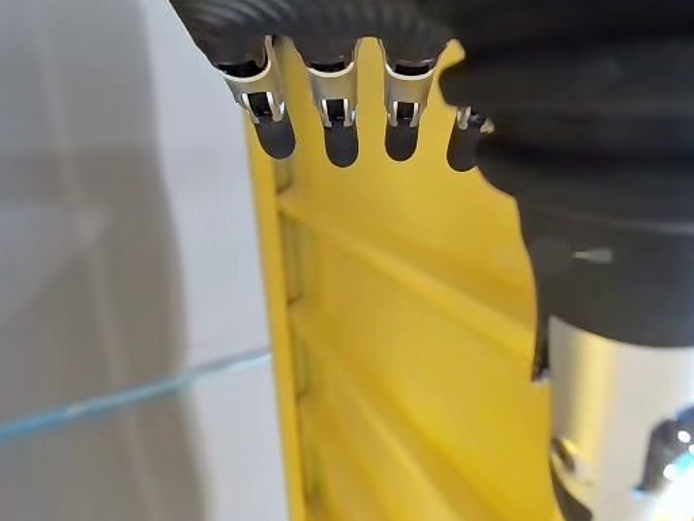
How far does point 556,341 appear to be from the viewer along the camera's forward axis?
0.232 feet

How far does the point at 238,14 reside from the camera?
0.274 ft

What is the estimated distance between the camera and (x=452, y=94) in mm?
66

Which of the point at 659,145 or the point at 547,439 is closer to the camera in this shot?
the point at 659,145

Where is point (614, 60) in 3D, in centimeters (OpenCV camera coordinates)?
(3.1, -2.3, 4.9)

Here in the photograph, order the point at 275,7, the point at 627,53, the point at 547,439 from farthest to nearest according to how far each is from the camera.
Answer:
the point at 547,439, the point at 275,7, the point at 627,53

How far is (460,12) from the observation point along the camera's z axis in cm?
5.9

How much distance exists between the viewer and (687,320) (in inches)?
2.21

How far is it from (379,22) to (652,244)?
61mm

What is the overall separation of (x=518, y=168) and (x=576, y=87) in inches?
0.51

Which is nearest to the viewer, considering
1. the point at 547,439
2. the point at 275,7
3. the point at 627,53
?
the point at 627,53

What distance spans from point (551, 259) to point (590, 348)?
15 mm

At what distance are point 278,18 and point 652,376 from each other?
0.294 feet

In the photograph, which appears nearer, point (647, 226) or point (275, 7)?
point (647, 226)

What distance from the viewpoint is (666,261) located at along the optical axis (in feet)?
0.180

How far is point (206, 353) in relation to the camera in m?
0.846

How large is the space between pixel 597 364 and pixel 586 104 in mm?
39

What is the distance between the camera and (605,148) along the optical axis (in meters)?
0.055

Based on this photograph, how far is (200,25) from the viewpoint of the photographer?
0.090m

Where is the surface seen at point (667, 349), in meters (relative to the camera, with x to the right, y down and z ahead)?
(0.046, 0.013, 0.059)

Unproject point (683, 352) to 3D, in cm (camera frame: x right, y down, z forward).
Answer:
(4.8, 1.3, 5.8)

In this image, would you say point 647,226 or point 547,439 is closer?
point 647,226
